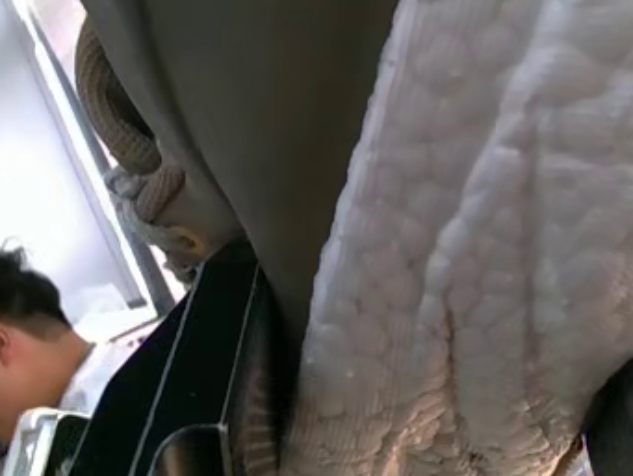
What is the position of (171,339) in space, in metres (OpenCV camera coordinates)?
(-0.015, 0.010, 0.076)

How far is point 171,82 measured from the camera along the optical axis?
0.072m

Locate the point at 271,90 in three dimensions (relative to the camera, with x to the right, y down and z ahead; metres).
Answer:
(-0.004, -0.014, 0.069)

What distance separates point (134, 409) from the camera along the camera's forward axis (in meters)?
0.068

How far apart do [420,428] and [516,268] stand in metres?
0.028

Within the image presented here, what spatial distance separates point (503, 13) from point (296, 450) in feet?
0.179

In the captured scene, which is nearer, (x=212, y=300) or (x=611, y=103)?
(x=611, y=103)

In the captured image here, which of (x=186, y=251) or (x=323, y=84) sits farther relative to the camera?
(x=186, y=251)

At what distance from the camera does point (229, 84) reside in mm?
70

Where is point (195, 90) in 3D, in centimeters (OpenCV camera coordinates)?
(-1.2, -1.4, 7.1)

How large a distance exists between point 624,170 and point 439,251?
1.7cm

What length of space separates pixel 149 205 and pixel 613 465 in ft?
0.216

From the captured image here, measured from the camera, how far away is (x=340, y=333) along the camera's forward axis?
0.072 meters

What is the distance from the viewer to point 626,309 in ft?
0.207

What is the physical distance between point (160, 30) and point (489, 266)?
38 mm

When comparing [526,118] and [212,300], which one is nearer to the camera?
[526,118]

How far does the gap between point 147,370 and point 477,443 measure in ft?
0.130

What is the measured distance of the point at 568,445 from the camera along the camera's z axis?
0.283 ft

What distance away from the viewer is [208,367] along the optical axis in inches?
2.78

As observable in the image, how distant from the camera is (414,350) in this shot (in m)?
0.071

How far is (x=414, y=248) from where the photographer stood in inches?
2.57
